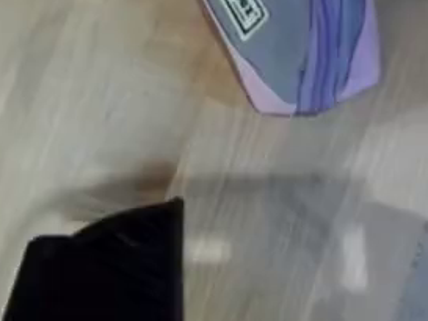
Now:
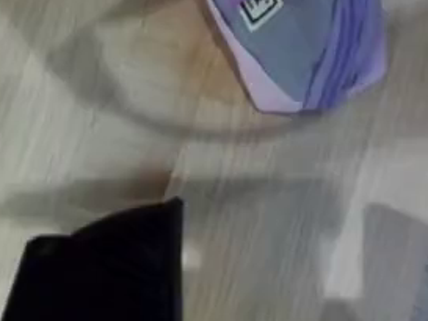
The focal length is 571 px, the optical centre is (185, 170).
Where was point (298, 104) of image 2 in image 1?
[292, 106]
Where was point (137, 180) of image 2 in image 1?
[144, 173]
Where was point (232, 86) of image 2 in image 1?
[235, 89]
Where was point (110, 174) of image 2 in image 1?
[120, 167]
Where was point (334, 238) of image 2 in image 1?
[328, 232]
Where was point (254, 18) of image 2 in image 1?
[246, 28]
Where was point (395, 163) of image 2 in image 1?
[388, 163]
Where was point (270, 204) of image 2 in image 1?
[268, 198]
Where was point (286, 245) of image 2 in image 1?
[281, 237]
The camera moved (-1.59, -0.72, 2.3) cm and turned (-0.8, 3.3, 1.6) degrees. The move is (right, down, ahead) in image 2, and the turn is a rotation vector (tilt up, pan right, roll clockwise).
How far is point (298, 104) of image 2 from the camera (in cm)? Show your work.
Match in image 1: (292, 106)
Lens distortion: small
Without the rotation = (292, 106) rotated by (0.8, -3.3, -1.6) degrees = (257, 96)
Shift in x = 257 − 298 = -41 px
Pixels from centre = 257 − 185 = 72 px
Depth = (focal length × move right − pixels from centre × move ahead) / shift = (571 × (-1.59) − 72 × 2.3) / (-41) = (-907.89 − 165.6) / (-41) = -1073.49 / (-41) = 26.2 cm
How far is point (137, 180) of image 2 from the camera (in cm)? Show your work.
Match in image 1: (144, 173)
Lens distortion: small
Without the rotation = (144, 173) rotated by (0.8, -3.3, -1.6) degrees = (111, 167)
Shift in x = 111 − 137 = -26 px
Pixels from centre = 111 − 185 = -74 px
Depth = (focal length × move right − pixels from centre × move ahead) / shift = (571 × (-1.59) − (-74) × 2.3) / (-26) = (-907.89 − (-170.2)) / (-26) = -737.69 / (-26) = 28.4 cm
